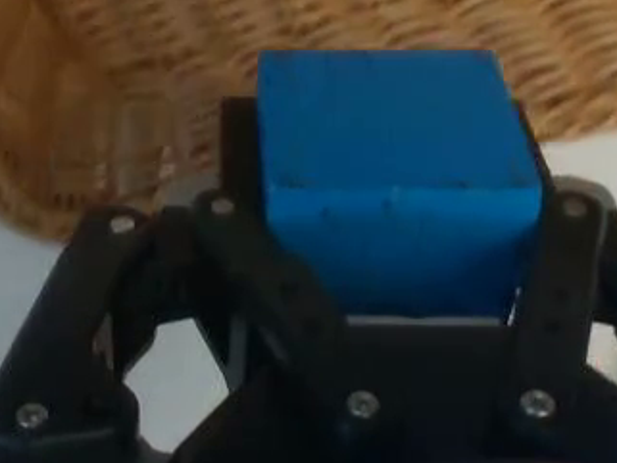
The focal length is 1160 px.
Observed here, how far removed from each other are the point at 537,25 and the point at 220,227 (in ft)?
0.748

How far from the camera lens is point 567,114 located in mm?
353

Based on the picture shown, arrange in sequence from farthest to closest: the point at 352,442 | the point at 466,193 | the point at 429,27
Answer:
the point at 429,27 > the point at 466,193 > the point at 352,442

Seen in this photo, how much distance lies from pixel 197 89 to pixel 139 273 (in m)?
0.204

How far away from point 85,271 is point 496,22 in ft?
0.762

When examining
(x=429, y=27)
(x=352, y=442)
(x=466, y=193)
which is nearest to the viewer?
(x=352, y=442)

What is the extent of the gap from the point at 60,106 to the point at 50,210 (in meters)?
0.040

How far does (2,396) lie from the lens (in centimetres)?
15.2

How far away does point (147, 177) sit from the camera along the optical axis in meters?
0.361

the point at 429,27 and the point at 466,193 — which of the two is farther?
the point at 429,27

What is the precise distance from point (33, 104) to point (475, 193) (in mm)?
214

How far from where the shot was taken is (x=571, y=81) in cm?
36.0

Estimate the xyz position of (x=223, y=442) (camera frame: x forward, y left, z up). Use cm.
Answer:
(14.2, 1.0, -2.6)

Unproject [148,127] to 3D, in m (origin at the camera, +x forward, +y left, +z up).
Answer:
(0.372, 0.051, 0.033)

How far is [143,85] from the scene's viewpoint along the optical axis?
0.381m

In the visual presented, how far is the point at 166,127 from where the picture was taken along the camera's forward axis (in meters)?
0.372

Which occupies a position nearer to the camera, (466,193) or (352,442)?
(352,442)

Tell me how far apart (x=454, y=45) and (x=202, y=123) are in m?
0.082

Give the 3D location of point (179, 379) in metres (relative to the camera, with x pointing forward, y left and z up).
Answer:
(0.476, 0.053, -0.061)

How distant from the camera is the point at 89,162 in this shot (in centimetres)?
36.3

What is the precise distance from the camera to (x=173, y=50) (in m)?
0.380

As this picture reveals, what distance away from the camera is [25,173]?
0.348 meters
